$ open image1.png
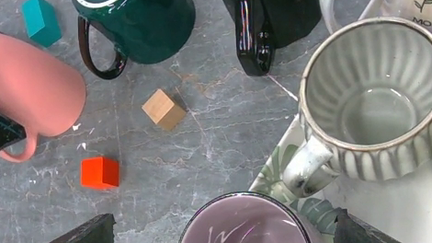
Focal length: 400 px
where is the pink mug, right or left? Left
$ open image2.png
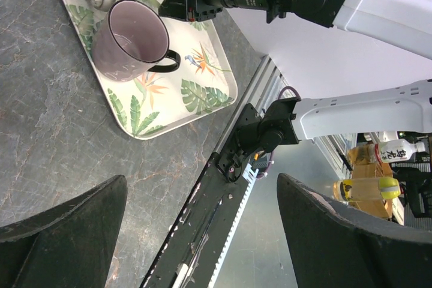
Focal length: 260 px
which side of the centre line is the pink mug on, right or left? Left
